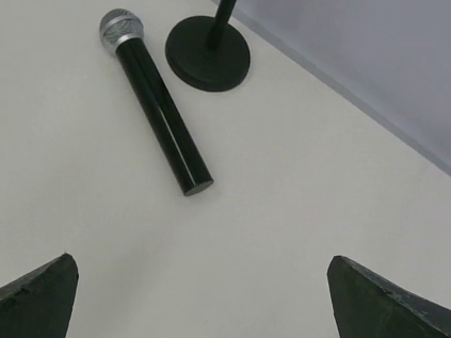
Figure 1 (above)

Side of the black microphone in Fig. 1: left.
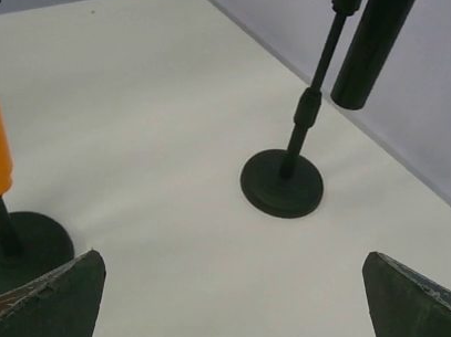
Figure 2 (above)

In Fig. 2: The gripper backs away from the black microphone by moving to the left.
